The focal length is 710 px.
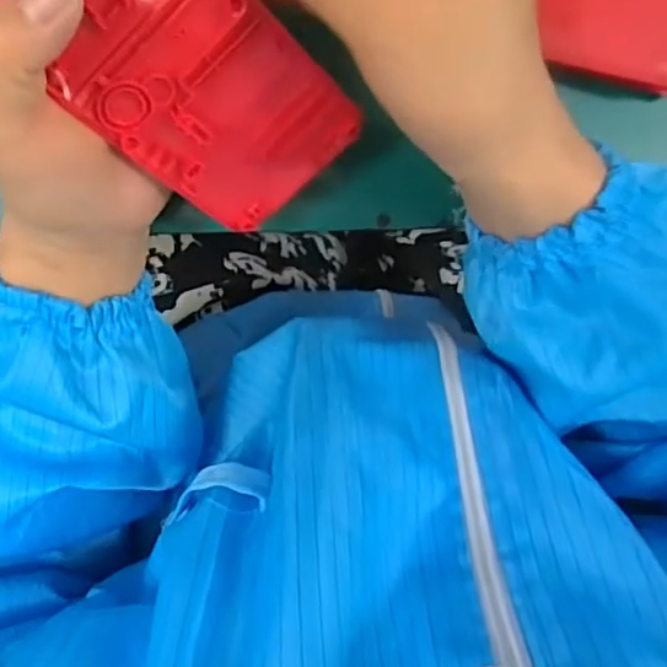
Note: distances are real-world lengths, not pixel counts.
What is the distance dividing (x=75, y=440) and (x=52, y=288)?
0.064m

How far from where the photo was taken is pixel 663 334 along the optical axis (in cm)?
21.8

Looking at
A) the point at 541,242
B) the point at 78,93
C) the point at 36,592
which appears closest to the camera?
the point at 78,93

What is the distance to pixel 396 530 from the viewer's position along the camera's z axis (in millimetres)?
232

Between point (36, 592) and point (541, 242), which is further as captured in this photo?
point (36, 592)

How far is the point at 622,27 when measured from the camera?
269mm

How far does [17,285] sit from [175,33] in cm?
10.0

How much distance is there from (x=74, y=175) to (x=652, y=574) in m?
0.198

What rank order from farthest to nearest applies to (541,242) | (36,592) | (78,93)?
(36,592)
(541,242)
(78,93)

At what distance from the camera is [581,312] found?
0.233 meters

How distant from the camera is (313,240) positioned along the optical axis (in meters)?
0.558

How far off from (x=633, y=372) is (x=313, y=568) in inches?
4.51

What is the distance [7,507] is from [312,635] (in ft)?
0.366

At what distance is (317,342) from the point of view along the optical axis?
27.9 cm

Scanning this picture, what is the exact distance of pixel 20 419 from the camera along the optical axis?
254 mm

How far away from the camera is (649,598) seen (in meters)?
0.204

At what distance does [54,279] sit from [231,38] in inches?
3.92

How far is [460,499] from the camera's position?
0.240m

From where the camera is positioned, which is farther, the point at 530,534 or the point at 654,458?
the point at 654,458

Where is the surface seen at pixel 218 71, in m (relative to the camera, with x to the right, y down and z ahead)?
(-0.035, -0.079, 0.203)

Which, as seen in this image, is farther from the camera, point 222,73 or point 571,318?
point 571,318

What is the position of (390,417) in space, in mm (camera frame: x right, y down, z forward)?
(19, 29, 263)

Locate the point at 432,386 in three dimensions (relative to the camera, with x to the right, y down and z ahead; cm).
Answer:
(3.6, 1.8, 27.0)
